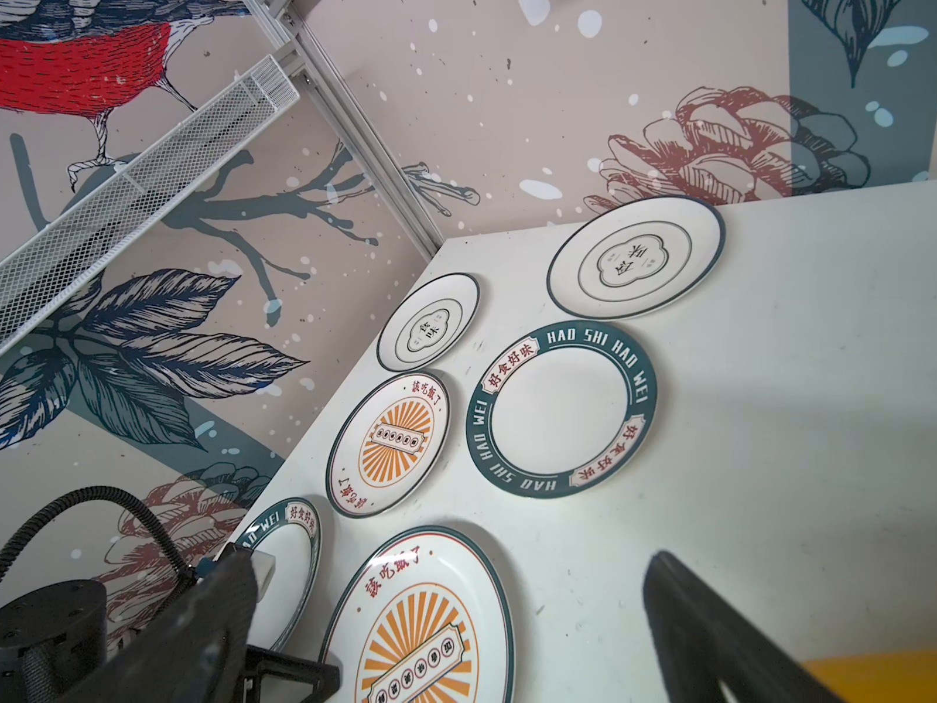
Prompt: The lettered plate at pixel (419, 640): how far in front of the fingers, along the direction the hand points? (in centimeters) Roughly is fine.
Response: 12

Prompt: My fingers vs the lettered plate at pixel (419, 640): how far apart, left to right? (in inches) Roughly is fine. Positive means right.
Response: -1

